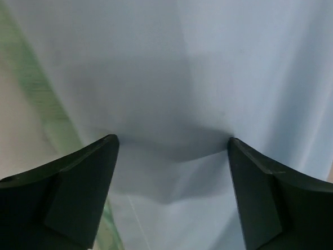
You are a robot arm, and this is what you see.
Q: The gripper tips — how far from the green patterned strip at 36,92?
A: 85 mm
